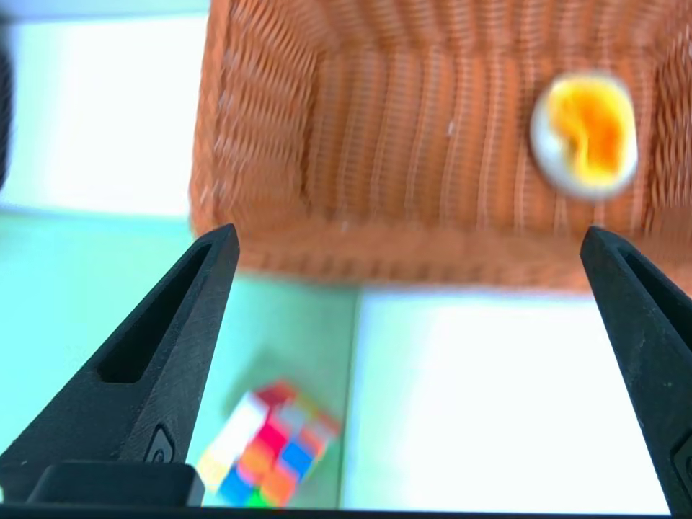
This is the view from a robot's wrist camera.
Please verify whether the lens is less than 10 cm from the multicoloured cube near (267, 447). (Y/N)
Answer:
N
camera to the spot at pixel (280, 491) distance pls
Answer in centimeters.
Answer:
Looks like 26.4 cm.
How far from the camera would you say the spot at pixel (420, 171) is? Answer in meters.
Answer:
Maybe 0.316 m.
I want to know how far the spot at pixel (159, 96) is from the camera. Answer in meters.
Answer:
0.378 m.
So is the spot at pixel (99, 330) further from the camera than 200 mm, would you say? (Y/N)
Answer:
Y
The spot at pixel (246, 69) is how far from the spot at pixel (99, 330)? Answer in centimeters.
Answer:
Roughly 22.9 cm in a straight line.
